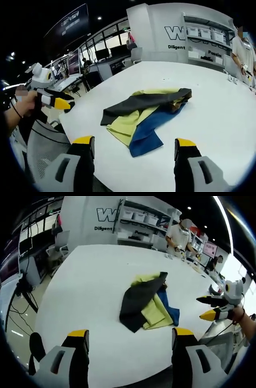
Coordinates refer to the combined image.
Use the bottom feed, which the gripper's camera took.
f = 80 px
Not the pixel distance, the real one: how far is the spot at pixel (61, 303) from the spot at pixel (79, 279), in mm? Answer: around 160mm
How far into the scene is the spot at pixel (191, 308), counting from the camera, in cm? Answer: around 36.2cm
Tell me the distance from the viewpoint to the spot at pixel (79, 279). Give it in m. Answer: around 0.358m
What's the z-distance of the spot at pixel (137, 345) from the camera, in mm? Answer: around 207mm
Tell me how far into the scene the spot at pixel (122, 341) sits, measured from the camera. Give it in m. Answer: around 0.208m
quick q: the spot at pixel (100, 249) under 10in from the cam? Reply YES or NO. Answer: NO
